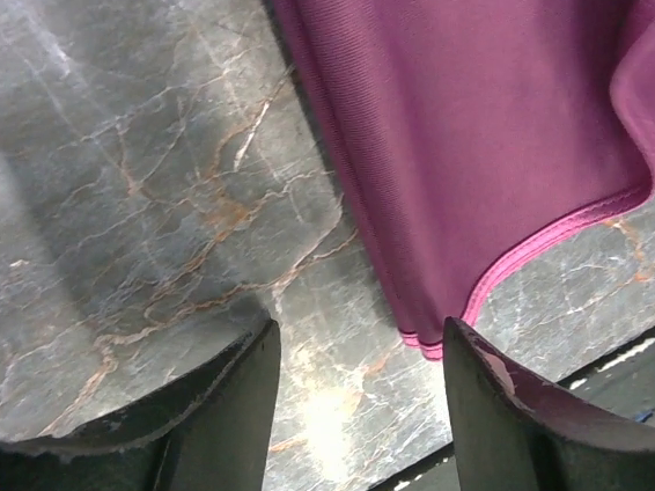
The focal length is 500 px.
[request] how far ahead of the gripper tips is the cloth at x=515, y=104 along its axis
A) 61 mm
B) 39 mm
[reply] A)
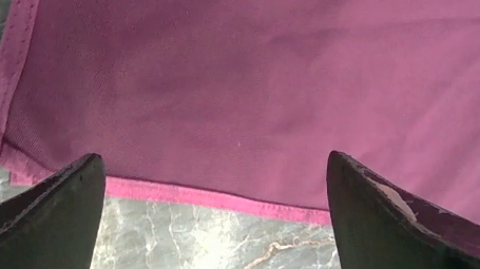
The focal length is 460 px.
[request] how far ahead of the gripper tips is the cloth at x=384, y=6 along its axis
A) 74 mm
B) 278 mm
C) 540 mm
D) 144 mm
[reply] A)
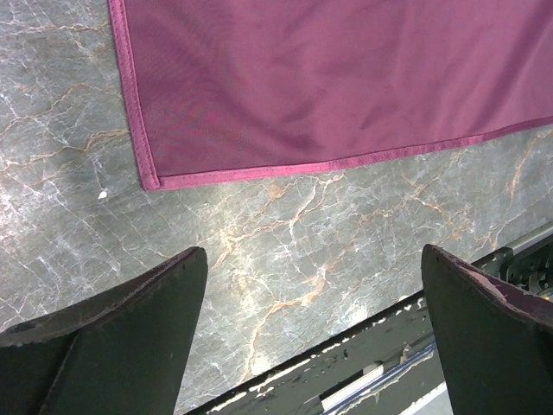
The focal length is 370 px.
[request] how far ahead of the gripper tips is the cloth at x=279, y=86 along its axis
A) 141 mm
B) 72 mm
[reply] A)
